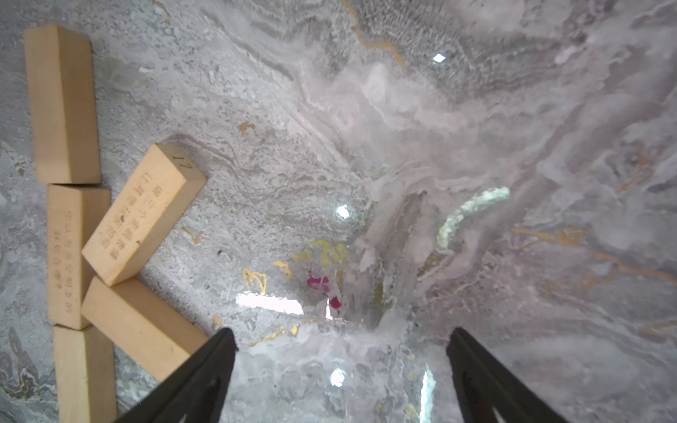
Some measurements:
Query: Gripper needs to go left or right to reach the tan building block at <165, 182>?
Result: That's left.
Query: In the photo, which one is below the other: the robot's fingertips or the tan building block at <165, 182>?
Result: The robot's fingertips appear below the tan building block at <165, 182> in the photo.
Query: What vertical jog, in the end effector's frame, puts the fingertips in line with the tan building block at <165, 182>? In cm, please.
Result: You'd move 4.6 cm up.
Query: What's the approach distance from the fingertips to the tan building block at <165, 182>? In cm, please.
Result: That'd be 4.4 cm.
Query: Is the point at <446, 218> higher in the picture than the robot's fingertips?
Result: Yes.
